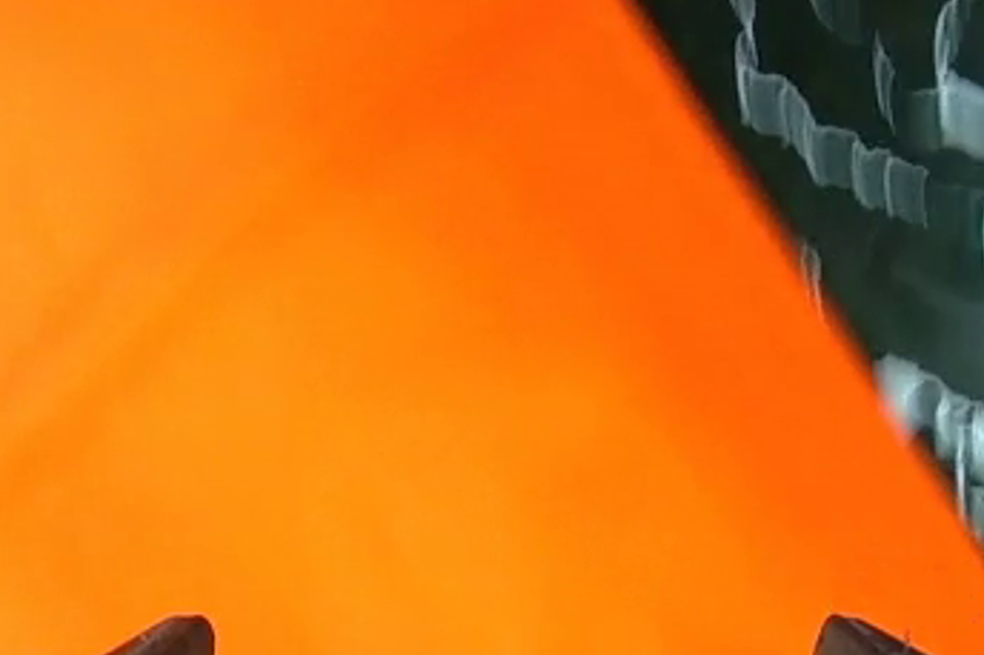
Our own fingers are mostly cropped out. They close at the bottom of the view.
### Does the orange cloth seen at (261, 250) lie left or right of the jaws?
Left.

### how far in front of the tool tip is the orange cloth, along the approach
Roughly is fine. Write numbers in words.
Six inches.

